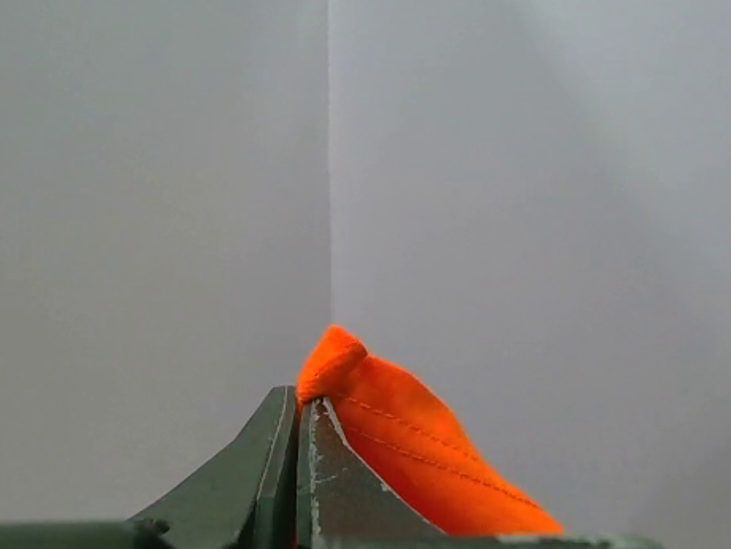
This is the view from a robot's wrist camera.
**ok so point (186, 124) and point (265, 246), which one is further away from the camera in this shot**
point (265, 246)

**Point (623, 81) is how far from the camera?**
around 68.7 cm

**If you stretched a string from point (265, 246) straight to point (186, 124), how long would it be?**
around 19.2 cm

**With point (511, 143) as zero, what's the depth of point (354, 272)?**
around 15.0 cm

